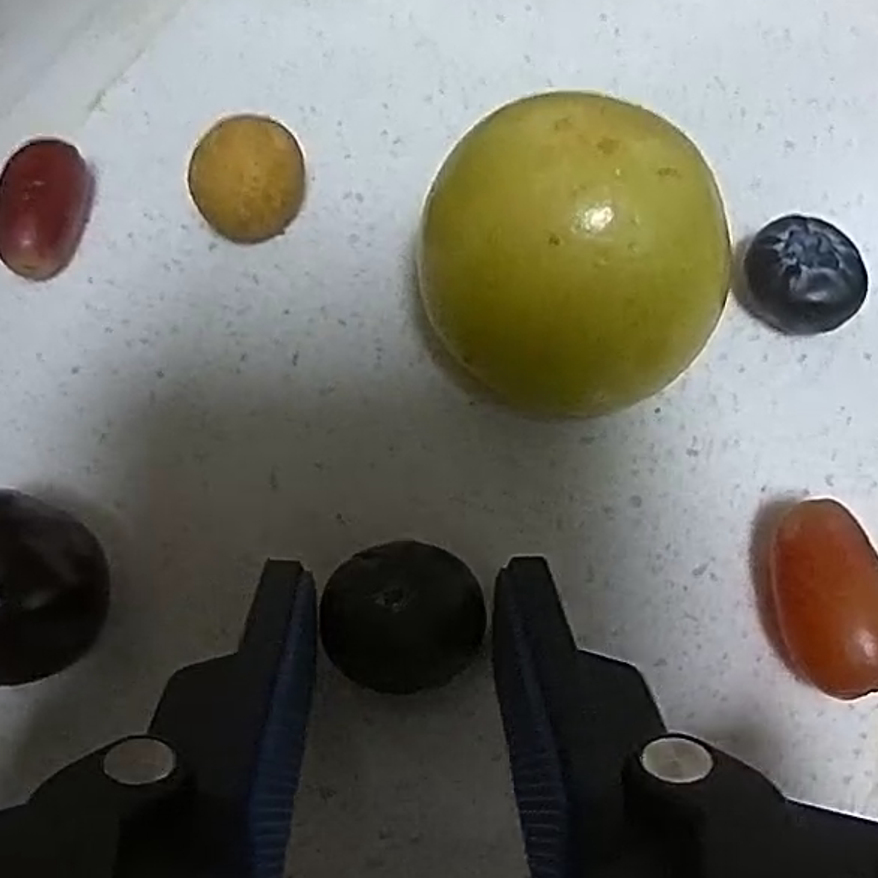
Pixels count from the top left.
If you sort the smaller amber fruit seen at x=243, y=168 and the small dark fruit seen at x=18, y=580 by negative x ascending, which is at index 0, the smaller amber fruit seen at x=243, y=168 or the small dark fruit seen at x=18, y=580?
the smaller amber fruit
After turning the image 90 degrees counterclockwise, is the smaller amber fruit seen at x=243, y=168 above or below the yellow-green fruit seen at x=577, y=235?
below
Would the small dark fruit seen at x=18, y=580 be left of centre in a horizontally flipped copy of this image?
no
